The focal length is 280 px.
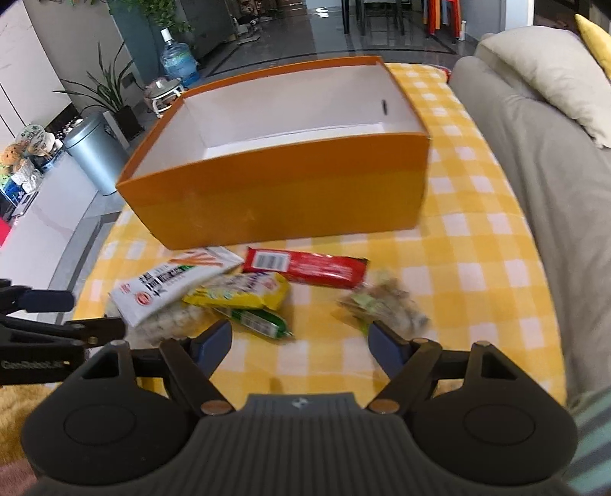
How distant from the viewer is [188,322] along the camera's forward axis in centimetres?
24.6

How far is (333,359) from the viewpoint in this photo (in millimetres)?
221

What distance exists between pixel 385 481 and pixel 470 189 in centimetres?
33.5

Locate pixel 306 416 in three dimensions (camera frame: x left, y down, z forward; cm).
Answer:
(-0.1, 3.3, 5.3)

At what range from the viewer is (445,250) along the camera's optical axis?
0.253 metres

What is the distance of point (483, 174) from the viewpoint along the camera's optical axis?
0.976 ft

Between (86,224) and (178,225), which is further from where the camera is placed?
(86,224)

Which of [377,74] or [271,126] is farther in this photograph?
[271,126]

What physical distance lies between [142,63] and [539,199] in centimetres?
268.6

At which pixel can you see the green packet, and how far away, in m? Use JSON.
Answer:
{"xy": [260, 322], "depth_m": 0.229}

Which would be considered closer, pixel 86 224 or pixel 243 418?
pixel 243 418

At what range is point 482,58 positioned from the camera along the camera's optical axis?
22.40 inches

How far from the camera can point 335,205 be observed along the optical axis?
25.1 cm

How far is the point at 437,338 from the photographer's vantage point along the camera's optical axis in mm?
210

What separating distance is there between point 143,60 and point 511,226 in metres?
2.689

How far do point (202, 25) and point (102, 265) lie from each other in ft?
9.543

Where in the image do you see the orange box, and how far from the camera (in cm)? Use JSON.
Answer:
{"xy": [283, 198], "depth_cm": 24.7}

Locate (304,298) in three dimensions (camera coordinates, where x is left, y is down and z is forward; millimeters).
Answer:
(-3, 37, 256)

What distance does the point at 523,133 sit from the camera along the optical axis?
40.4 centimetres
